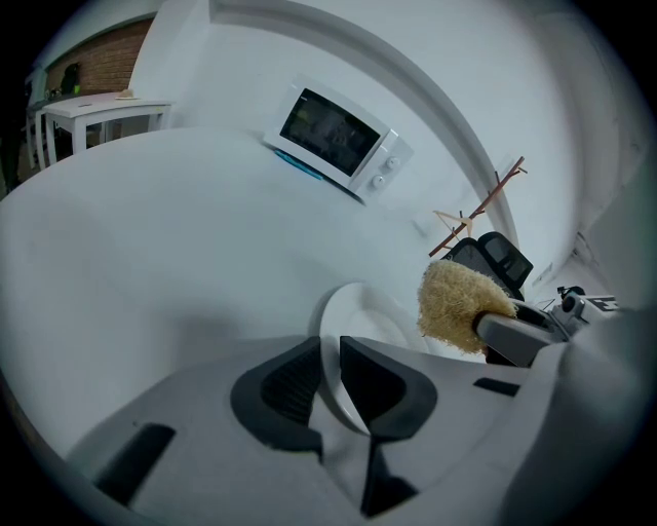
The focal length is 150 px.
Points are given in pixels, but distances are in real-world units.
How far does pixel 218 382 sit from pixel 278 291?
0.250 ft

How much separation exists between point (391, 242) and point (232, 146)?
0.478 m

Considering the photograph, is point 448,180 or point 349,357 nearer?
point 349,357

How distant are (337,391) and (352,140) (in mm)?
563

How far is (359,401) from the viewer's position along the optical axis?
0.077 metres

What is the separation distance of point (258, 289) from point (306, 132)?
1.636 ft

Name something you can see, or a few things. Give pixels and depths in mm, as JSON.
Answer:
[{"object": "plate", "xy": [361, 316], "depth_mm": 142}, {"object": "scrubber", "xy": [461, 306], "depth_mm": 101}]

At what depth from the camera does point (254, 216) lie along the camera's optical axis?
0.541 feet

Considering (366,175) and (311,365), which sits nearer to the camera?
(311,365)

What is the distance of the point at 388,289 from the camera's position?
22.5 cm

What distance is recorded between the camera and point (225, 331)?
0.262ft

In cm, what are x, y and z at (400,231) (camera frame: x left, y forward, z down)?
(-30.8, 61.3, -13.0)

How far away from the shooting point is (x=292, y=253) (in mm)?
161

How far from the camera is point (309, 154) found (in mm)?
429

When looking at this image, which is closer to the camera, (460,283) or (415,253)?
(460,283)

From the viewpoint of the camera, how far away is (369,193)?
507 millimetres

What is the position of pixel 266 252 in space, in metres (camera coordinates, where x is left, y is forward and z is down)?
(0.059, 0.142, -0.010)

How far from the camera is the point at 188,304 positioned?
75 mm
